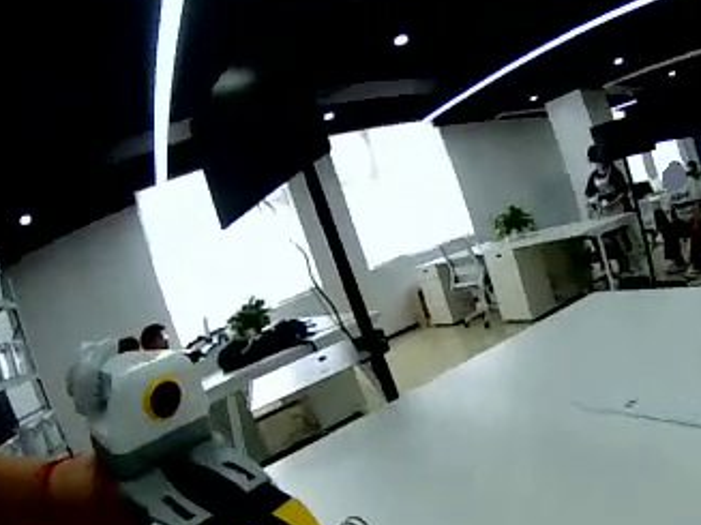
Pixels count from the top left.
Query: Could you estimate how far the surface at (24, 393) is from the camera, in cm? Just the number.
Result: 252.5
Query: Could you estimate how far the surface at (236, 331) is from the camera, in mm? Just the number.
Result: 3198
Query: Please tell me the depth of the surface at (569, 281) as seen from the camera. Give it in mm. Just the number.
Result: 3975
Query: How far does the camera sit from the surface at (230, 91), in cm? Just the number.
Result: 116.9
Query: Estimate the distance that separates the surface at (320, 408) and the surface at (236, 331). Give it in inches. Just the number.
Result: 32.5
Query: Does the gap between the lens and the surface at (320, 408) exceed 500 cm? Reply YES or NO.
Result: NO.
